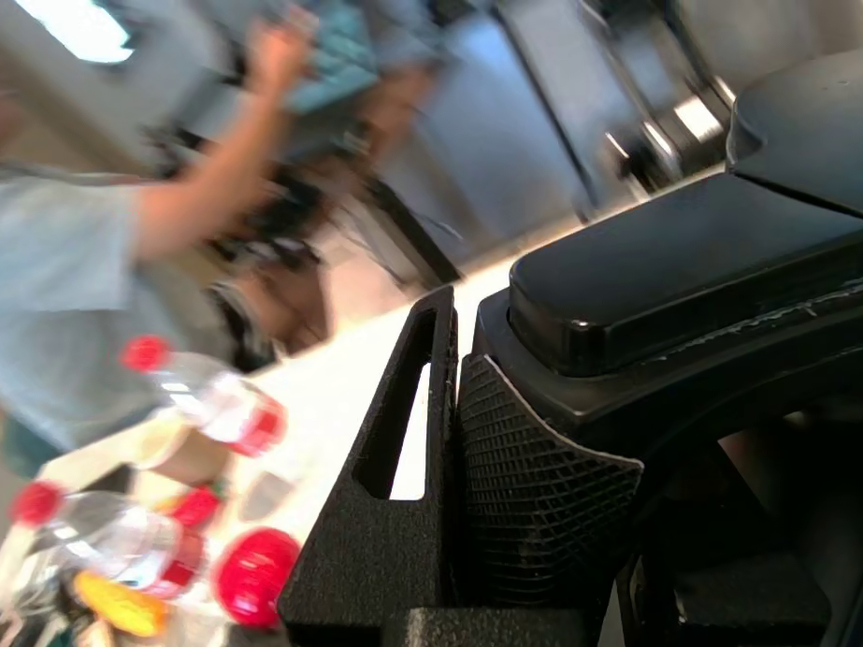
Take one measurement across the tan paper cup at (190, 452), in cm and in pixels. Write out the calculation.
Physical span ≈ 9.7 cm
Endpoints: (141, 436), (225, 464)
Span in the image = √((225 - 141)² + (464 - 436)²) = 89 px
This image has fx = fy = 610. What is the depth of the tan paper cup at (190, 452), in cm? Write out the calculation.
Depth = focal length × physical span / span in the image = 610 × 9.7 / 89 = 66.5 cm
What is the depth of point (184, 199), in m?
0.860
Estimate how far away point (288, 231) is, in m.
1.167
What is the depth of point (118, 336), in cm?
95.0
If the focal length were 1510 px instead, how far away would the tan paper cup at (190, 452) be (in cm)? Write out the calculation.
Depth = focal length × physical span / span in the image = 1510 × 9.7 / 89 = 164.6 cm
